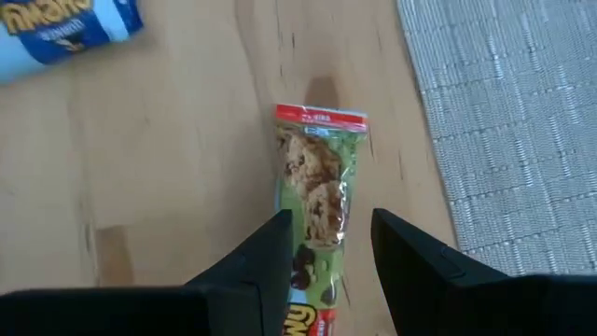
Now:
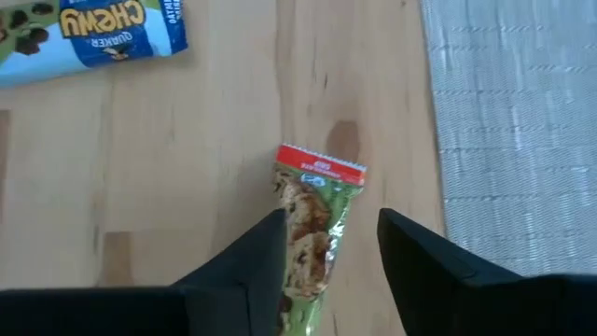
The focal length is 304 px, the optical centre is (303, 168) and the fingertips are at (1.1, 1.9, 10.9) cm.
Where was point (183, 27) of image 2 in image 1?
[134, 5]
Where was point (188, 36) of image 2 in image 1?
[143, 15]
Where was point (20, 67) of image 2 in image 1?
out of view
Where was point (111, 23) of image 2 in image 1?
[58, 12]
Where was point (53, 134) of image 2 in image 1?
[23, 140]
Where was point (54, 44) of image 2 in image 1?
[3, 44]
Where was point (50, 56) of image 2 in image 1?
[3, 58]
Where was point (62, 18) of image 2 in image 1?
[4, 14]
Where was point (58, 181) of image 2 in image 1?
[38, 186]
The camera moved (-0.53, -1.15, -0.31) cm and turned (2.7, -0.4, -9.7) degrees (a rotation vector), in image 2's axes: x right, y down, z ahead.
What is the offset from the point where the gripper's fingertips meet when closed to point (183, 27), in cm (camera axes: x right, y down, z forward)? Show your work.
In image 1: (134, 5)
Lens distortion: small
Corrected for the turn = (134, 5) rotated by (-2.7, 0.4, 9.7) degrees = (169, -1)
Disparity in y = -1 - 27 = -28 px
Pixels from centre = -1 - 168 = -169 px
Depth = (focal length * move down - pixels from centre * move ahead) / disparity = (304 * (-1.15) - (-169) * (-0.31)) / (-28) = (-349.6 - 52.39) / (-28) = -401.99 / (-28) = 14.4 cm
Right of the camera: about -5.8 cm
Down from the camera: about -6.8 cm
From the fingertips = (right, down, depth) - fingertips = (-5.8, -6.8, 14.4) - (1.1, 1.9, 10.9) = (-6.9, -8.7, 3.5) cm
Between the fingers? no
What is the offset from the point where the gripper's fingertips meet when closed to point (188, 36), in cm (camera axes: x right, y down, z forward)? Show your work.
In image 1: (143, 15)
Lens distortion: small
Corrected for the turn = (143, 15) rotated by (-2.7, 0.4, 9.7) degrees = (176, 9)
Disparity in y = 9 - 36 = -27 px
Pixels from centre = 9 - 168 = -159 px
Depth = (focal length * move down - pixels from centre * move ahead) / disparity = (304 * (-1.15) - (-159) * (-0.31)) / (-27) = (-349.6 - 49.29) / (-27) = -398.89 / (-27) = 14.8 cm
Right of the camera = (x - centre x) * depth / focal length = (188 - 303) * 14.8 / 304 = -5.6 cm
Down from the camera = (y - centre y) * depth / focal length = (36 - 168) * 14.8 / 304 = -6.4 cm
From the fingertips = (right, down, depth) - fingertips = (-5.6, -6.4, 14.8) - (1.1, 1.9, 10.9) = (-6.7, -8.3, 3.9) cm
Between the fingers? no
